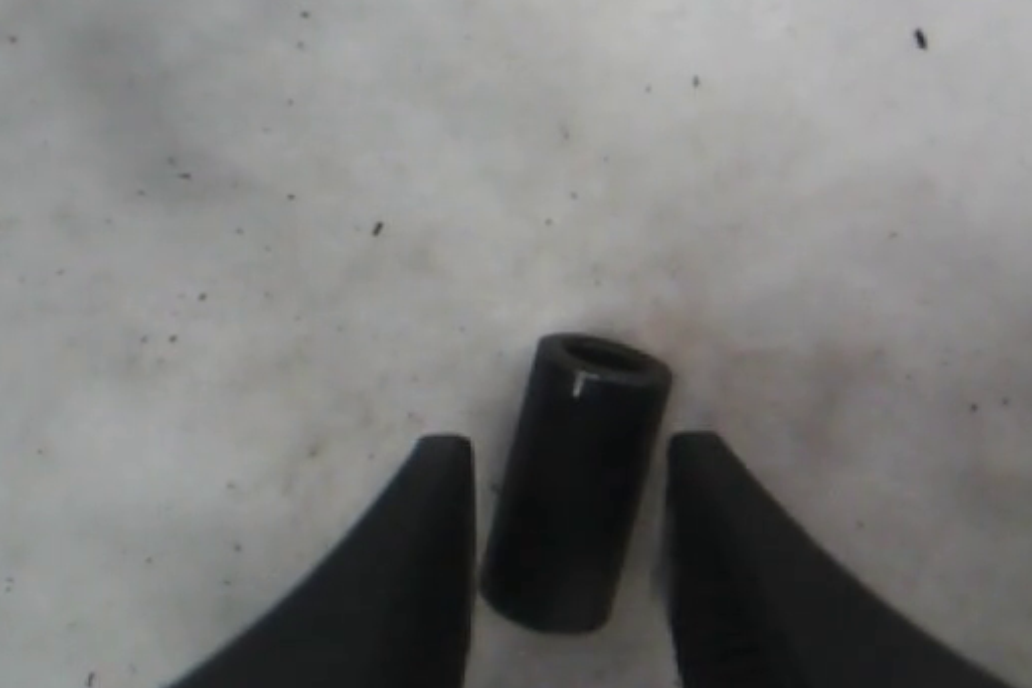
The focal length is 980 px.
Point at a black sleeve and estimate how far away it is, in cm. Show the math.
Position in the image: (576, 487)
Endpoints: (533, 628), (610, 340)
Size in pixels = √((610 - 533)² + (628 - 340)²) = 298 px
Real size ≈ 3.7 cm
Depth = focal length × real size / size in pixels = 980 × 3.7 / 298 = 12.2 cm
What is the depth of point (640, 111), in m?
0.13
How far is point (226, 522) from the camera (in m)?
0.14
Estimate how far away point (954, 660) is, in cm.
7.2
